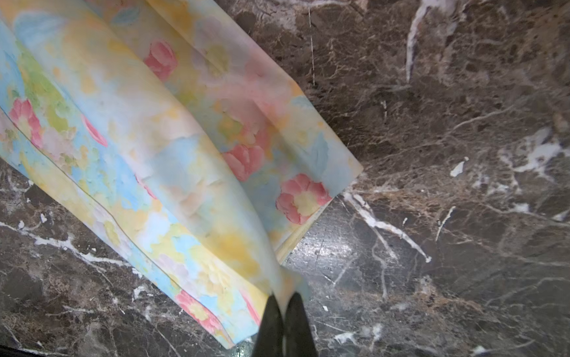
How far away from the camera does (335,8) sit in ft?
0.504

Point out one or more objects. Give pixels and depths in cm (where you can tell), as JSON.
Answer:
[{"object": "table", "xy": [447, 156], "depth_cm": 15.5}, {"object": "flowered skirt", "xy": [174, 156]}]

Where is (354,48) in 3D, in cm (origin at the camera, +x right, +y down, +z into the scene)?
(4.9, -8.5, 15.6)

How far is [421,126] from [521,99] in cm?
5.9

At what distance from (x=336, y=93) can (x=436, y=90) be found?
0.066 meters

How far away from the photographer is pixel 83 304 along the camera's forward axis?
26.3cm

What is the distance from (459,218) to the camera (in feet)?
0.526

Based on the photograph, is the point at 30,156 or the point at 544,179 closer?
the point at 544,179

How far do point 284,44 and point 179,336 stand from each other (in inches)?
11.35

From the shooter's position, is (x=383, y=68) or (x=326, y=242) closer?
(x=383, y=68)

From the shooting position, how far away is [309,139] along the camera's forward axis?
14.8 centimetres

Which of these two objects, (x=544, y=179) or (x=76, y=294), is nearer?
(x=544, y=179)

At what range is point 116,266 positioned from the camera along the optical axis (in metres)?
0.240

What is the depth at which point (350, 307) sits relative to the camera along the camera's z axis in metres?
0.191

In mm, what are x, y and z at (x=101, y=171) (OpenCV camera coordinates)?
(-119, -4, 143)

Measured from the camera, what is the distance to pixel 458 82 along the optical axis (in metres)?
0.146

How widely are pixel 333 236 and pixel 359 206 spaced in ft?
0.107

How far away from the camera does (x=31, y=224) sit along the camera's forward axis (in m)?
0.256
